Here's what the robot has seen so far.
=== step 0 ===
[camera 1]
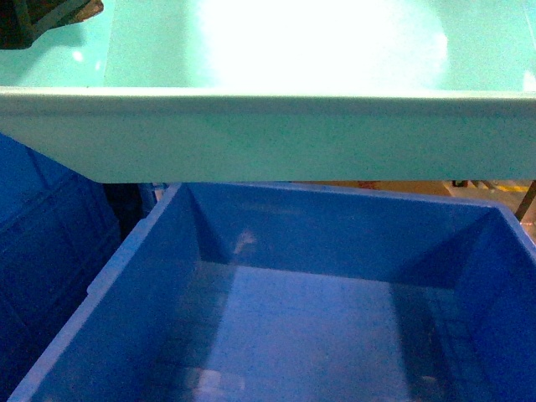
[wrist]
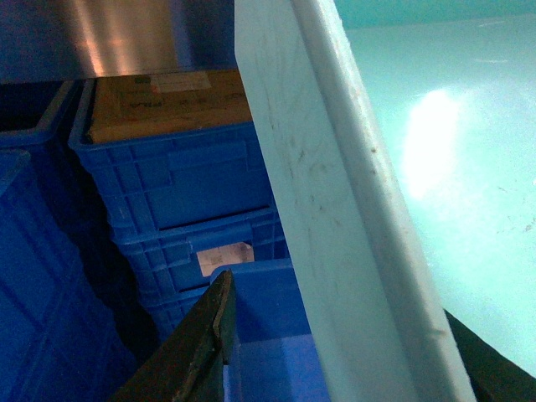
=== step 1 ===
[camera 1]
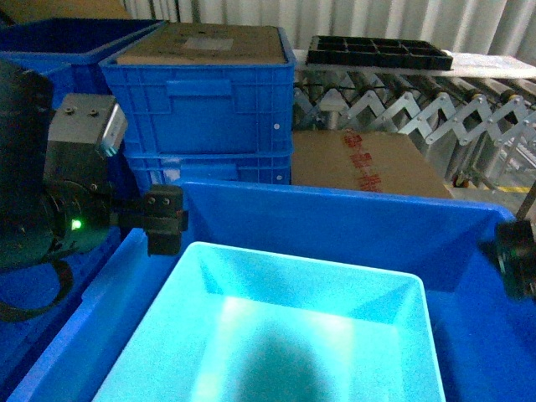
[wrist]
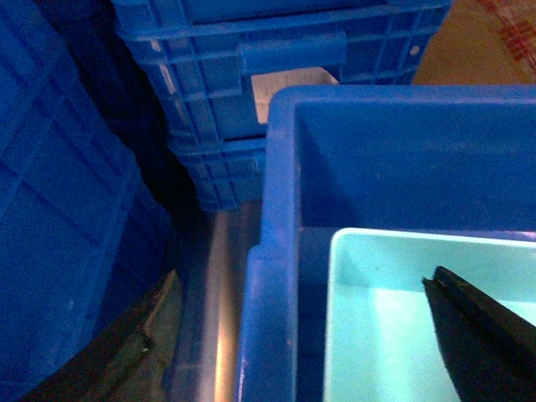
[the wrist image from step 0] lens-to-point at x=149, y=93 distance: 0.544 m
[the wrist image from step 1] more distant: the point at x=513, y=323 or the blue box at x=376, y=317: The blue box at x=376, y=317
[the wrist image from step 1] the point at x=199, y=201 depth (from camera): 0.550 m
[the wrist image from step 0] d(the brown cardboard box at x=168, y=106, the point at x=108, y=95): 0.100 m
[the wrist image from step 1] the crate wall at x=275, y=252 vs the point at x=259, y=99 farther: The point at x=259, y=99
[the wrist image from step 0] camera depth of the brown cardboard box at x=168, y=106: 0.511 m
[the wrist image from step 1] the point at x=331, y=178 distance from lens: 0.270 m
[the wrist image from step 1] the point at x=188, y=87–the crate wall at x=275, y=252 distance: 0.246 m
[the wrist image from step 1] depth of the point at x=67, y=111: 0.309 m
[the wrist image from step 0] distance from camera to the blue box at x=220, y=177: 0.477 m
